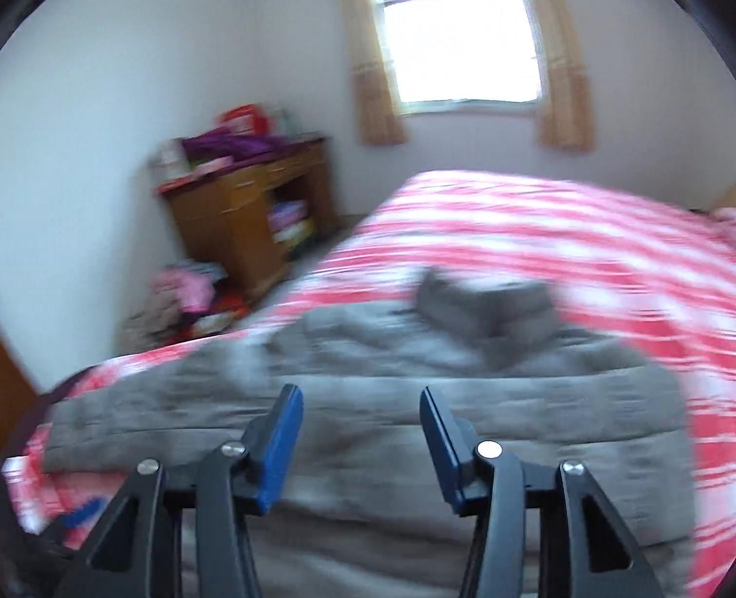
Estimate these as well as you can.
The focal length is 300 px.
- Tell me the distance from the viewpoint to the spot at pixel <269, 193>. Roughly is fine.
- 151 centimeters
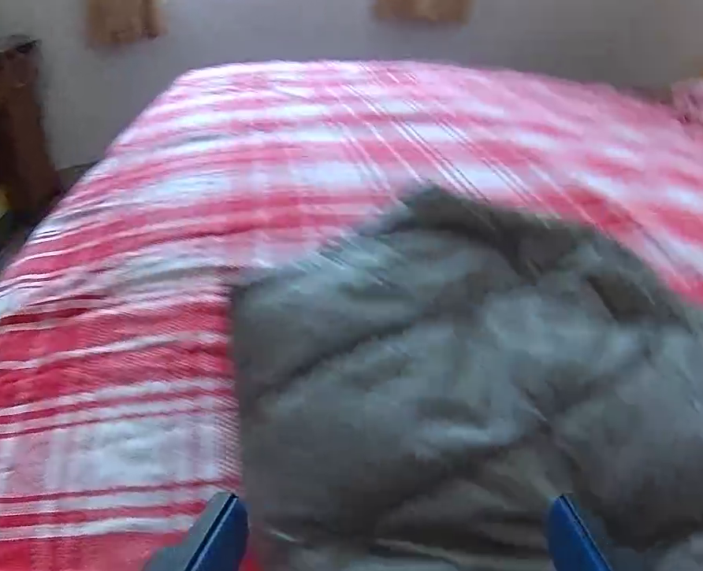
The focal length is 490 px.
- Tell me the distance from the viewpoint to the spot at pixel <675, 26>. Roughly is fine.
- 160 centimeters
